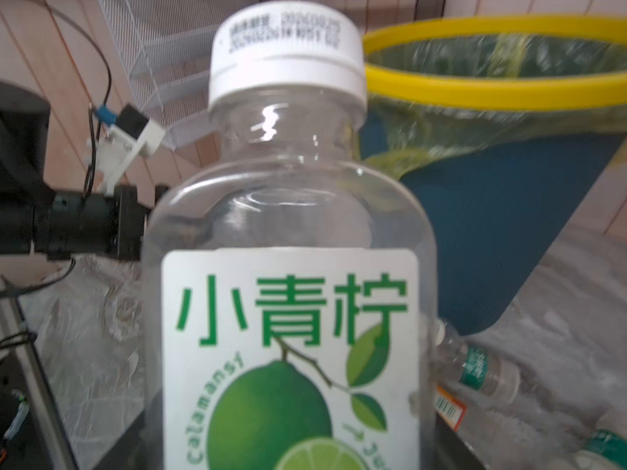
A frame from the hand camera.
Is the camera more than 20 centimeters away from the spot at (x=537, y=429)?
Yes.
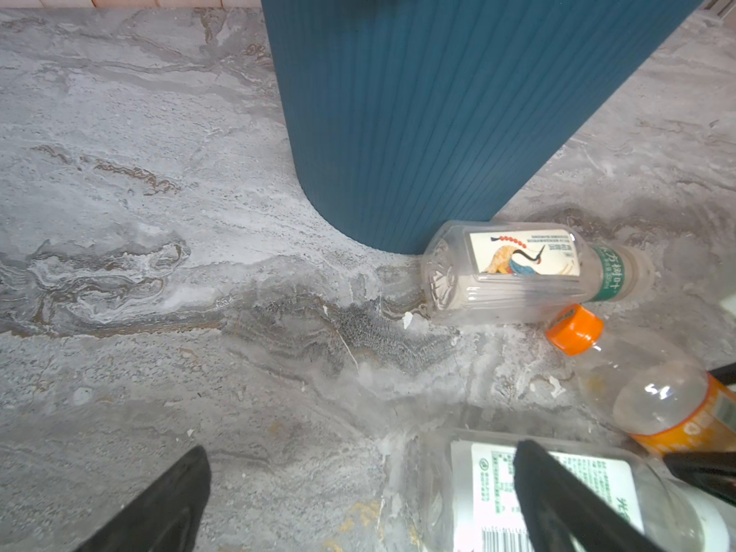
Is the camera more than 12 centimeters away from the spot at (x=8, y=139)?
Yes.
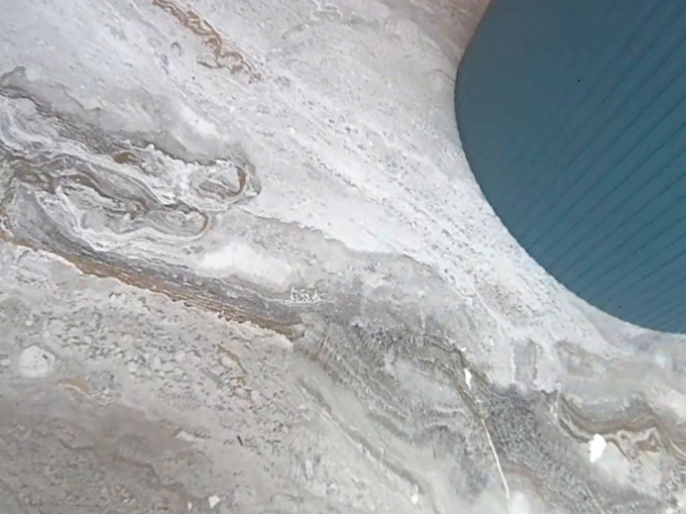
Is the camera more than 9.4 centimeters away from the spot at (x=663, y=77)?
Yes.
